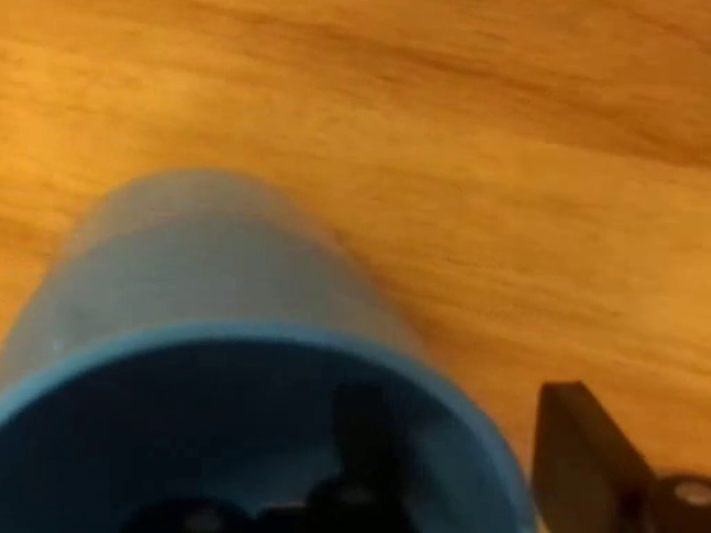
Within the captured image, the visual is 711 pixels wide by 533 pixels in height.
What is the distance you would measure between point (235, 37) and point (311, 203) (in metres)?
0.034

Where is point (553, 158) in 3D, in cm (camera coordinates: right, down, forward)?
(3.6, -1.9, 19.1)

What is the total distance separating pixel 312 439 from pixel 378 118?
2.46 inches

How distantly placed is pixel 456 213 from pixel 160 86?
62 millimetres

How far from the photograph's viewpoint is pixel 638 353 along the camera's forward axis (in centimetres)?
19.5

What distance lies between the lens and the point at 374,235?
0.650 feet

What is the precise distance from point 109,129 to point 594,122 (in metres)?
0.092

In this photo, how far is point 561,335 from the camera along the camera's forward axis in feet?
0.645

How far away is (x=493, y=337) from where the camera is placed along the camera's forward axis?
0.199 meters

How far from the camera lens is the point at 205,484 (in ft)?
0.639

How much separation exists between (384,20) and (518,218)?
0.044 meters

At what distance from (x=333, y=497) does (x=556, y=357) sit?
0.085 metres

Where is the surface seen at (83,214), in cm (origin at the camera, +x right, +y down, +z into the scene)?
(-5.3, -1.0, 19.9)

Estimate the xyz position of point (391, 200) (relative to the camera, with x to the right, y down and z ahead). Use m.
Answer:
(0.007, -0.012, 0.197)

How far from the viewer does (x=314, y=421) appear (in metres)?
0.195

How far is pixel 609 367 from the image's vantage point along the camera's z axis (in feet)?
0.645

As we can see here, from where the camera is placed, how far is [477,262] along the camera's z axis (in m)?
0.196

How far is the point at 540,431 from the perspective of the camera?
6.82 inches
